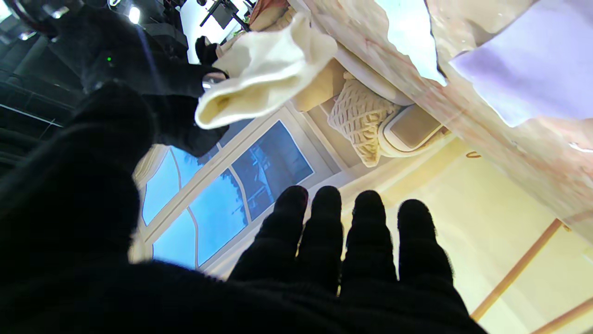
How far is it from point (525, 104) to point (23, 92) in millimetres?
3415

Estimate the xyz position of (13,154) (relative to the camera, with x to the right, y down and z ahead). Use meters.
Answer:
(-2.518, -0.075, 2.187)

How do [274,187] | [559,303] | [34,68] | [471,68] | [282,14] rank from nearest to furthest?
[471,68] → [559,303] → [274,187] → [282,14] → [34,68]

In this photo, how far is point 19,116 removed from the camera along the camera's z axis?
222.9 cm

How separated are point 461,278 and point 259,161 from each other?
54.0cm

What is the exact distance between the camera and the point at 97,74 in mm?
163

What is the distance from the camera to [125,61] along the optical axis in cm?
15.8

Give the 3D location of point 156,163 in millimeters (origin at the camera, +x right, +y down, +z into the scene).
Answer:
(-560, 1, 991)

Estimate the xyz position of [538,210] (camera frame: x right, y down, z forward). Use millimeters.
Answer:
(394, 78, 411)

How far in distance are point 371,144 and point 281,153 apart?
0.242m

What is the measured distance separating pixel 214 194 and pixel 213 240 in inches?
5.43

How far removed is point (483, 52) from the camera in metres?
0.192

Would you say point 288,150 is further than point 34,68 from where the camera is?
No

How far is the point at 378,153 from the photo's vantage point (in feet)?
2.046

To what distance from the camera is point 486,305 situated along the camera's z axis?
0.417 m

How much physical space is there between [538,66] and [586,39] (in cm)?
4.1

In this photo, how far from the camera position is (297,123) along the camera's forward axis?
724 millimetres

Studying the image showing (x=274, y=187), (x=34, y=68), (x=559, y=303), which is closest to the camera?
(x=559, y=303)

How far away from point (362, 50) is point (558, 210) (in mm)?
464

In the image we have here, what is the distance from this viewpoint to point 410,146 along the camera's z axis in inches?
23.03

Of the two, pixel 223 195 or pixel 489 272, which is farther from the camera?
pixel 223 195

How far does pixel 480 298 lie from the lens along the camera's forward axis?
425 millimetres
